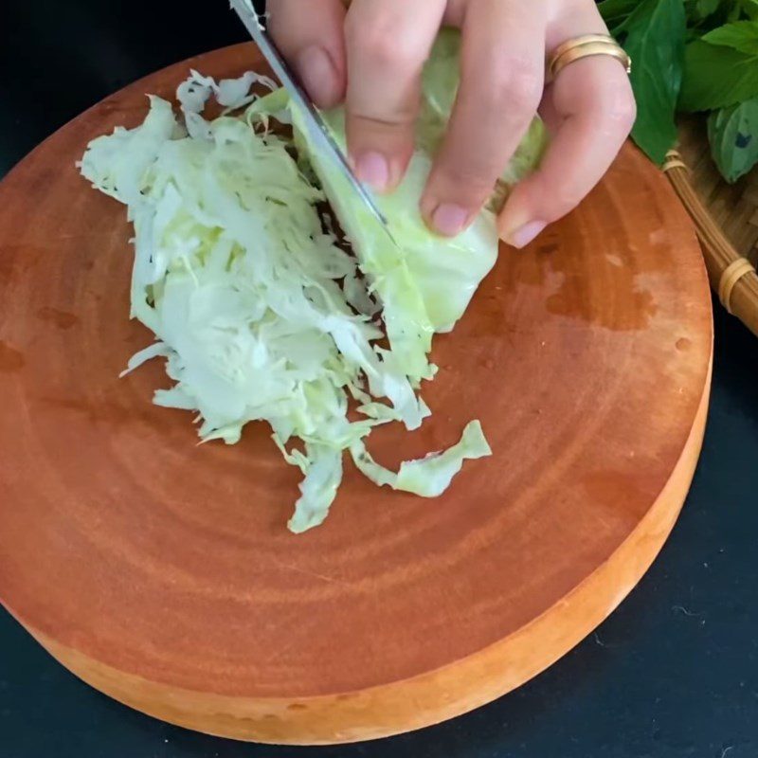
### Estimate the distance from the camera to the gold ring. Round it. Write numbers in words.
thirty-five centimetres

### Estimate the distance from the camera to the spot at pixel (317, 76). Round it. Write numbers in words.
thirty-four centimetres

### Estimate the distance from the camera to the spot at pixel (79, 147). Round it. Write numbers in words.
forty-two centimetres

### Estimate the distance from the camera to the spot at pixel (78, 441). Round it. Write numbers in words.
thirty-six centimetres

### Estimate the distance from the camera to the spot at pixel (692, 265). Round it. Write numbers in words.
thirty-seven centimetres

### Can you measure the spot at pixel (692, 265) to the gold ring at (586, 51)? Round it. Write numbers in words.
six centimetres

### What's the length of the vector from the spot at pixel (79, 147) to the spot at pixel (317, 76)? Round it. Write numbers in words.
eleven centimetres

